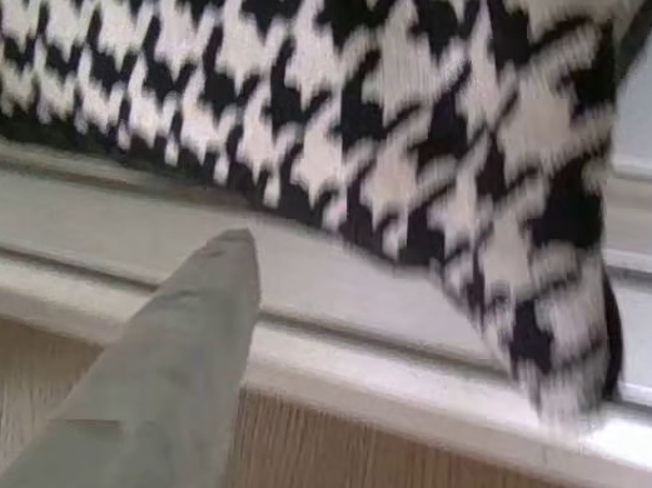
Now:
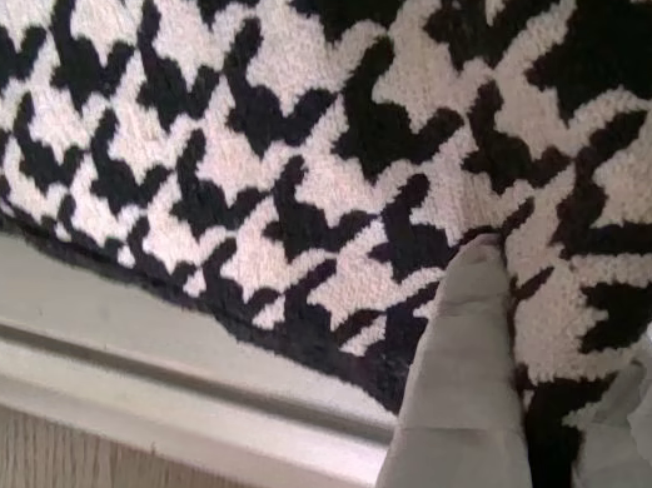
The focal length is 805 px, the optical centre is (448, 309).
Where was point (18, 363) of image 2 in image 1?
[82, 294]
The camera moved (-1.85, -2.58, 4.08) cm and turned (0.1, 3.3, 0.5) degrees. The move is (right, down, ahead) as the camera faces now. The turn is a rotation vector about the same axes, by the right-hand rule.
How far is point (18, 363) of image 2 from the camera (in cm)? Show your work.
In image 1: (82, 294)
Lens distortion: small
Corrected for the turn = (82, 294) rotated by (-0.1, -3.3, -0.5) degrees = (24, 298)
Disparity in y = 298 - 363 = -65 px
Pixels from centre = 298 - 309 = -11 px
Depth = (focal length * move down - pixels from centre * move ahead) / disparity = (805 * (-2.58) - (-11) * 4.08) / (-65) = (-2076.9 - (-44.88)) / (-65) = -2032.02 / (-65) = 31.3 cm
